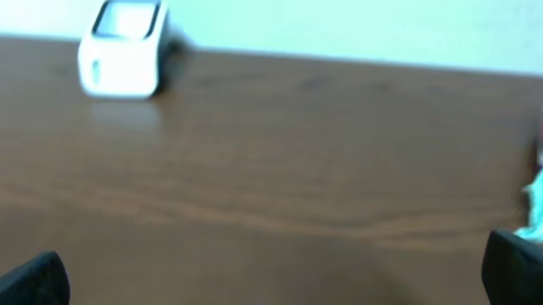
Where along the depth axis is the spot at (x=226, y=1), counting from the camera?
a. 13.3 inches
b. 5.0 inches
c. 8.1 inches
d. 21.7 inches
d
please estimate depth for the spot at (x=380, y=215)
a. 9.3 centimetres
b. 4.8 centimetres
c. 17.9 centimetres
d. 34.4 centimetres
d
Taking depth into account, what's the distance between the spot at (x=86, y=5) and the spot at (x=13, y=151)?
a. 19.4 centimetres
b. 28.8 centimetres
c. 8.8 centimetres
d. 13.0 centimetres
b
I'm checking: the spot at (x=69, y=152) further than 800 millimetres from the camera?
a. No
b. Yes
a
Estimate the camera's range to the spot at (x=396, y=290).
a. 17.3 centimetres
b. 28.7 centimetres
b
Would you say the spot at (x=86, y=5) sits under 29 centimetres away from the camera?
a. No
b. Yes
a
